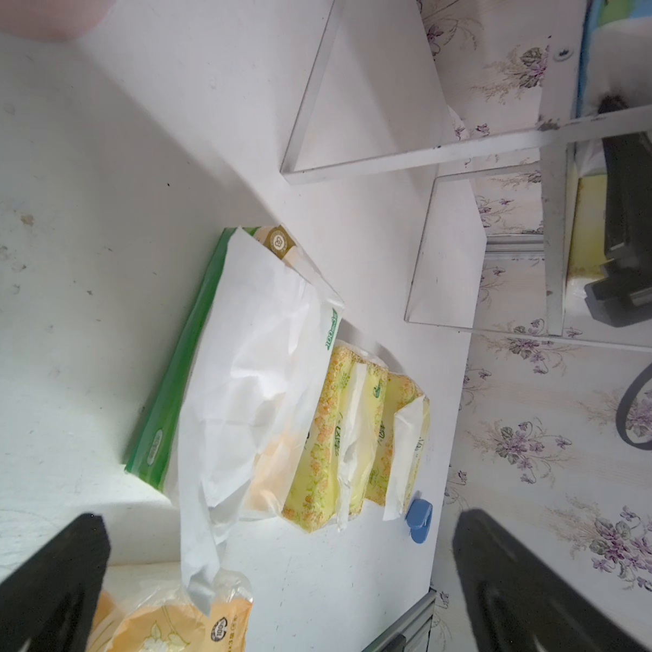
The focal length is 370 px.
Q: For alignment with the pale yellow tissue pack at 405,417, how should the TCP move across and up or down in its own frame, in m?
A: 0.121 m to the right, 0.157 m down
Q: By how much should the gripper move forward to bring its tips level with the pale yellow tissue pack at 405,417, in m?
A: about 0.223 m
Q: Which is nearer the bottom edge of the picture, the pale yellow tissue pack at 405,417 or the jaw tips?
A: the jaw tips
